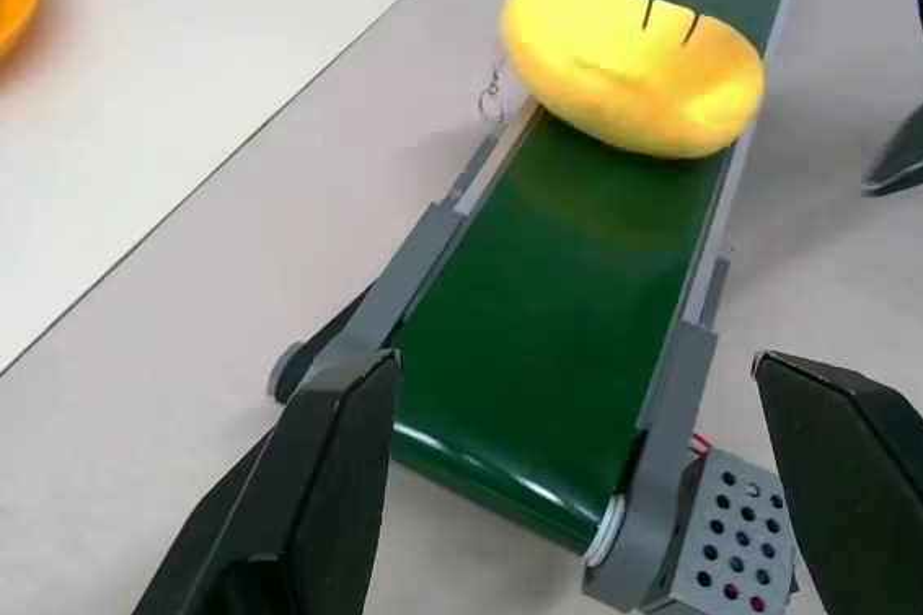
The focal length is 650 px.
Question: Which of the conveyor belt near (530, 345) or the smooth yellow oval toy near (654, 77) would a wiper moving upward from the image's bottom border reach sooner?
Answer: the conveyor belt

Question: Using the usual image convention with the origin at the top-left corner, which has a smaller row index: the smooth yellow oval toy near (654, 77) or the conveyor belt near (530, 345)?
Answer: the smooth yellow oval toy

